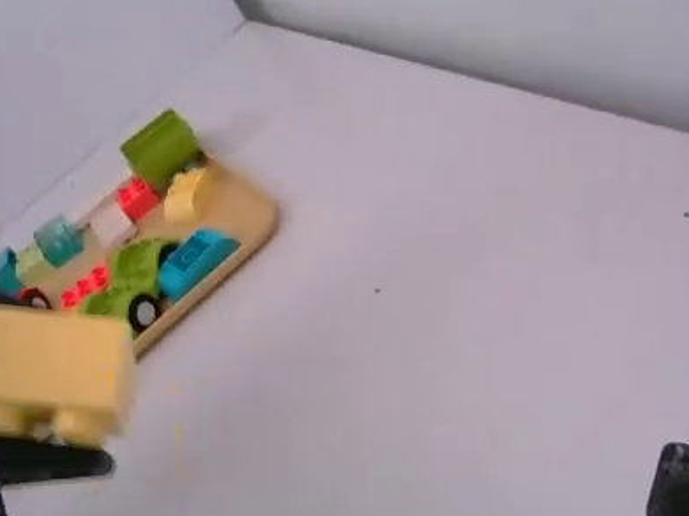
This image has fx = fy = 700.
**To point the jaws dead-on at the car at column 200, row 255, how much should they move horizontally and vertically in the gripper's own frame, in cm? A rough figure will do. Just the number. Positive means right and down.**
-9, 16

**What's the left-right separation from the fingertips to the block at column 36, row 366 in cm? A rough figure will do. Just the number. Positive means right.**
-6

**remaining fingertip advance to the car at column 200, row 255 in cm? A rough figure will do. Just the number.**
38

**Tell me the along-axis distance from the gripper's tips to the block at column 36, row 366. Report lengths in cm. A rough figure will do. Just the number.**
5

